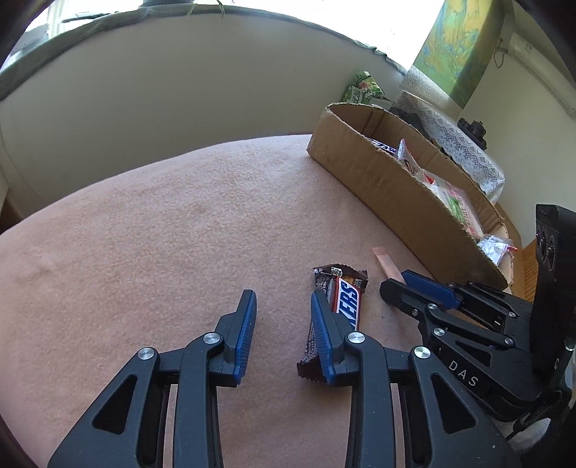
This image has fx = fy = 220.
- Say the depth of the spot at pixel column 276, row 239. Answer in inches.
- Somewhere near 6.4 in.
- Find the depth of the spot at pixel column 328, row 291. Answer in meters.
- About 0.133 m from the camera.
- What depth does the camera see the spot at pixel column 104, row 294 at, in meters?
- Roughly 0.105 m from the viewpoint.
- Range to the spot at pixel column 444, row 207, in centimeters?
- Around 14.0 cm.
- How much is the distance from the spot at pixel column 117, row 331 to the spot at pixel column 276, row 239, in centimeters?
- Best guess: 12.8 cm.
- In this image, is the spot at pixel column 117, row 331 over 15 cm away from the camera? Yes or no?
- no
